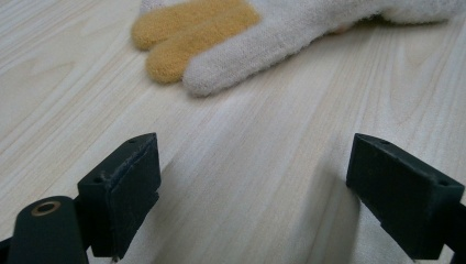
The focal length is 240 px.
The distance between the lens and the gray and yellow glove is 12.2 centimeters.
